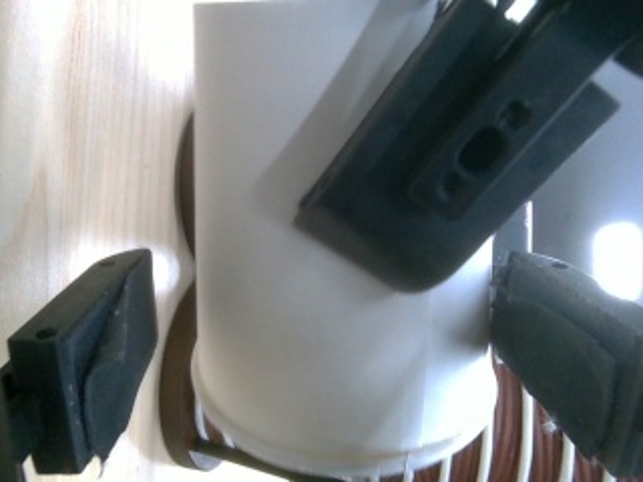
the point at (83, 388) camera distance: 58 mm
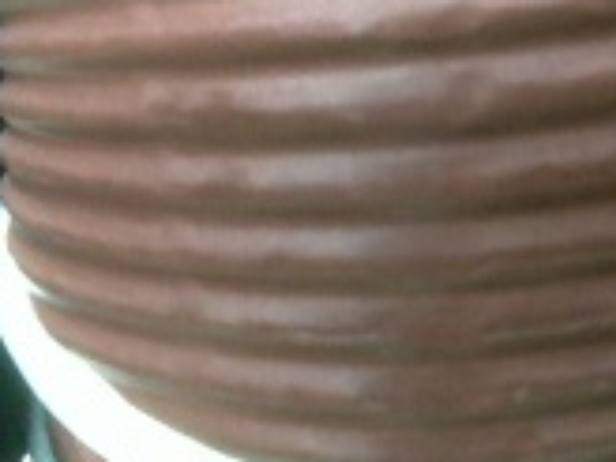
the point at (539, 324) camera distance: 44 mm
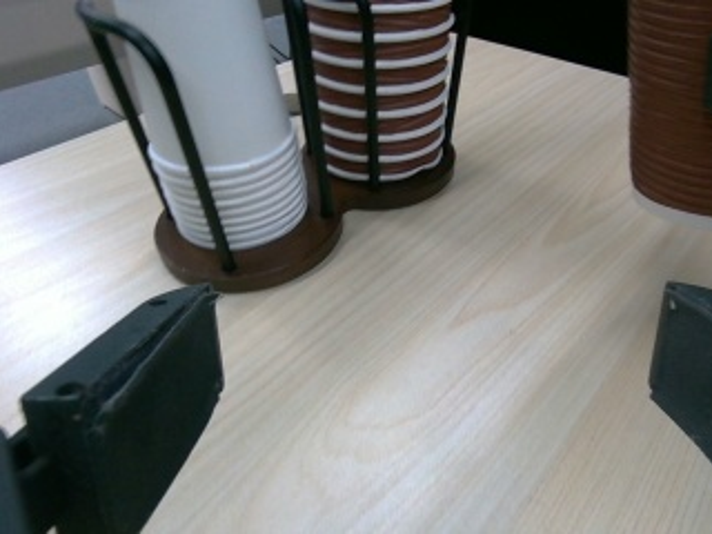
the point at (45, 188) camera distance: 346 mm
